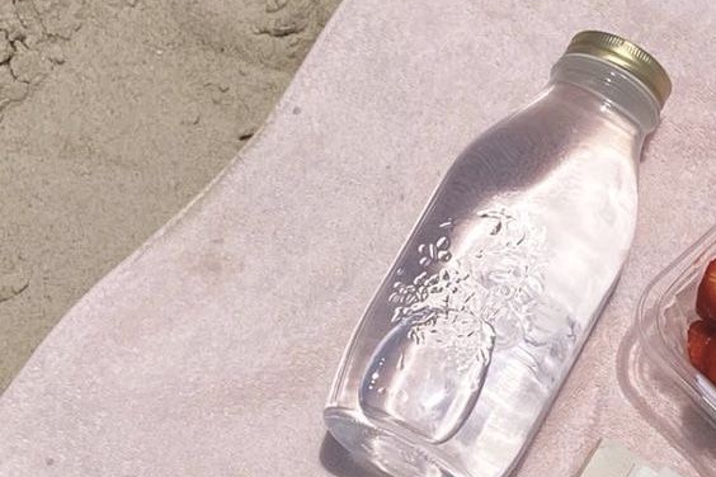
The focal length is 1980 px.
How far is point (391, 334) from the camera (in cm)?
77.2
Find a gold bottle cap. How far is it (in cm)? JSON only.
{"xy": [623, 58], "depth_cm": 75.4}
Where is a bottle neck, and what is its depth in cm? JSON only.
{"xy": [611, 89], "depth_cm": 76.2}
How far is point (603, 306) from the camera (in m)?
0.793
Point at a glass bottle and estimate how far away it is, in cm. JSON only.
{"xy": [500, 278], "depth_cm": 76.6}
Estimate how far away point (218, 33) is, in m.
0.817
